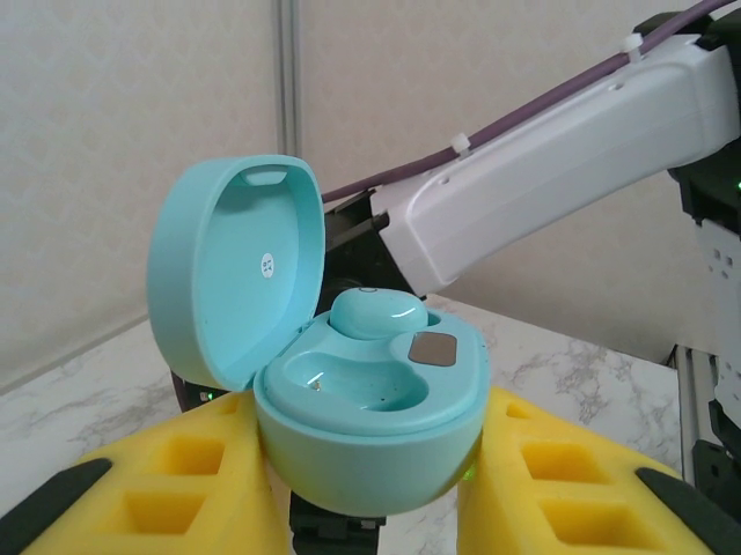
Explaining to a person looking back at the camera: is the small teal plastic earbud at 364,312 on their left or right relative to the lid?
A) right
B) left
Answer:
B
Should I tell a person facing the camera to turn to their left from the small teal plastic earbud at 364,312 to find the lid?
A) yes
B) no
Answer:
B
